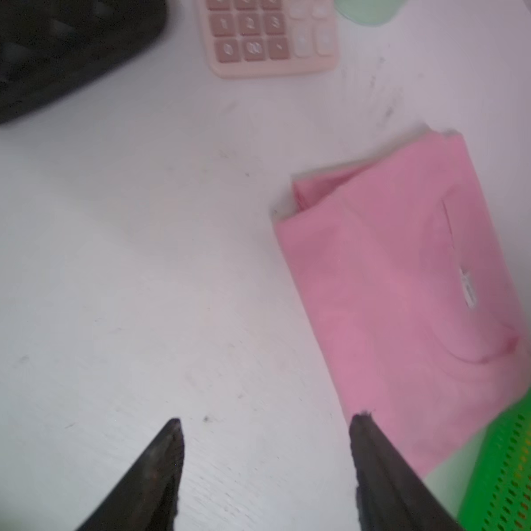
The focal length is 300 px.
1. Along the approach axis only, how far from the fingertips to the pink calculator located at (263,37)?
Roughly 223mm ahead of the tips.
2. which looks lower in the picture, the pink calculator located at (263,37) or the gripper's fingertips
In the picture, the gripper's fingertips appear lower than the pink calculator located at (263,37).
